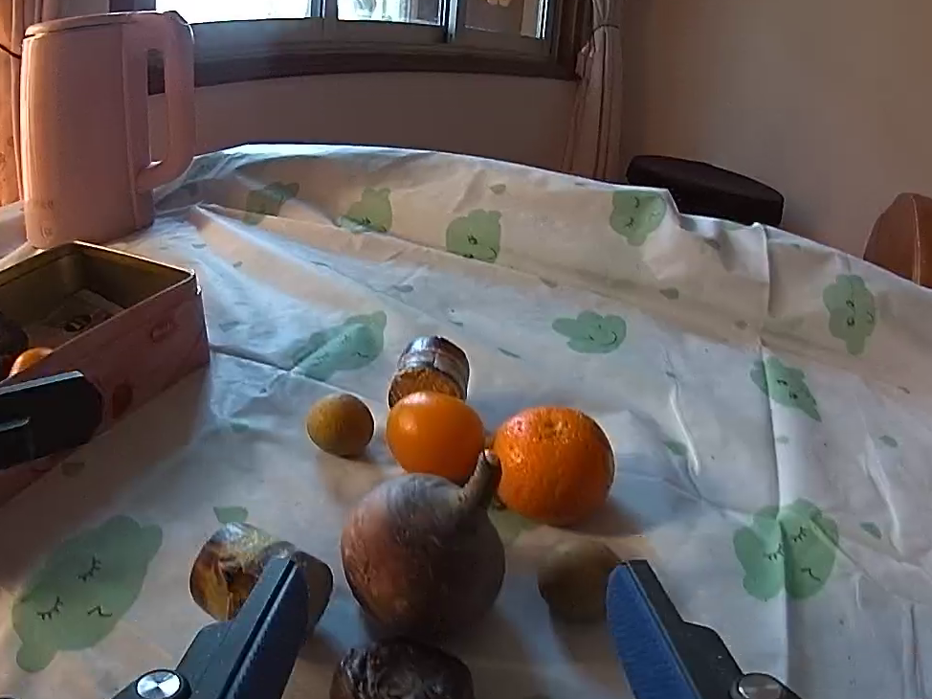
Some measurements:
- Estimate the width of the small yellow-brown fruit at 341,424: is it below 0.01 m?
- No.
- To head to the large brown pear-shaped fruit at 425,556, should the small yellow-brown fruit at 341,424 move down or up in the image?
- Down.
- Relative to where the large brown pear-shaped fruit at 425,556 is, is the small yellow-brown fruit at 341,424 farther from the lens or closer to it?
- Farther.
